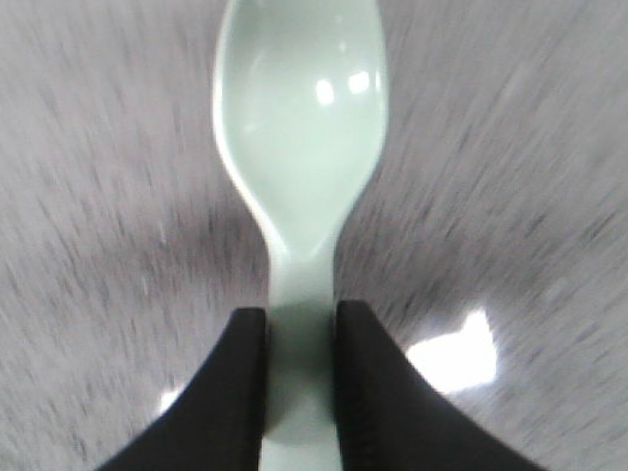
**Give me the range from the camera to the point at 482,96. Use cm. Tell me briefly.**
Its depth is about 22.2 cm.

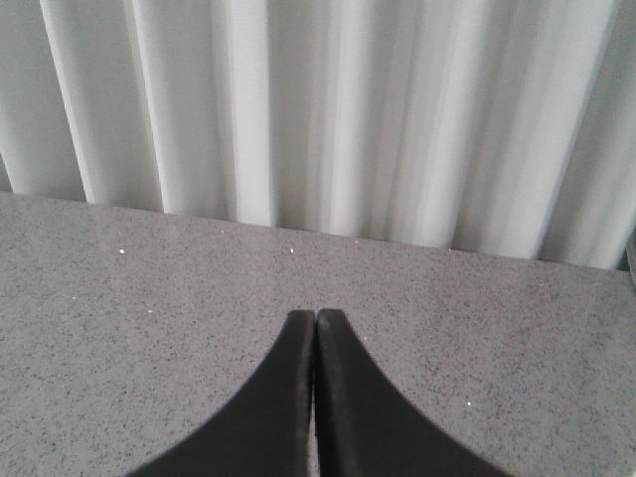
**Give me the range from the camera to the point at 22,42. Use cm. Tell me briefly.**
Its depth is about 68.1 cm.

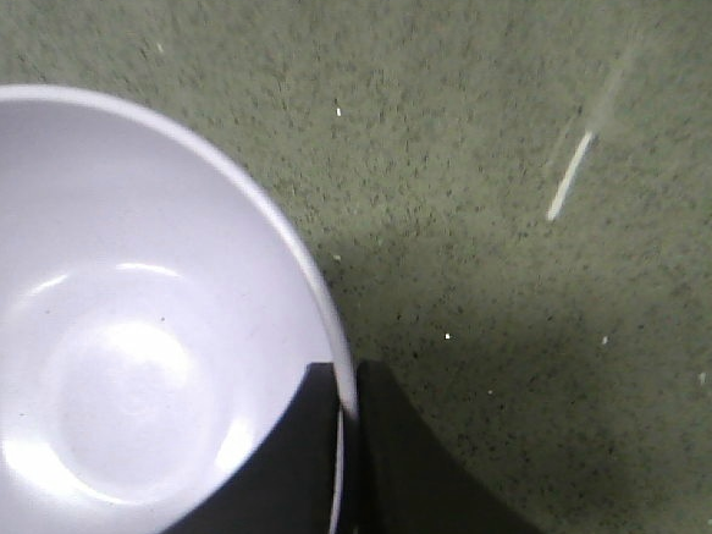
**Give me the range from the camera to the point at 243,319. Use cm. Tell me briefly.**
Its depth is about 16.4 cm.

